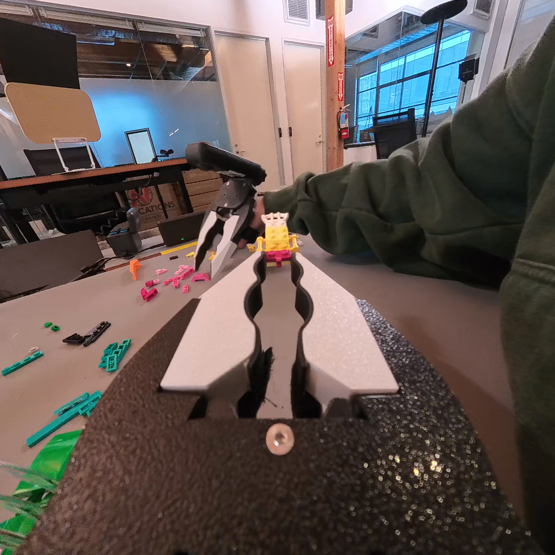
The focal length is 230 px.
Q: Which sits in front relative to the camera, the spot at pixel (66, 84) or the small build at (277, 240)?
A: The small build at (277, 240).
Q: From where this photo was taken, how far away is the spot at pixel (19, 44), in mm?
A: 958 millimetres.
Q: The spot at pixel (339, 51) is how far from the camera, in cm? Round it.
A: 295 centimetres.
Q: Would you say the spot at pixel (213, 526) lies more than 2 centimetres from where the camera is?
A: Yes.
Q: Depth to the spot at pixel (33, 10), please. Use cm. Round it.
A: 239 centimetres.
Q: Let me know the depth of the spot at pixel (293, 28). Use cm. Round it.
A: 377 centimetres.
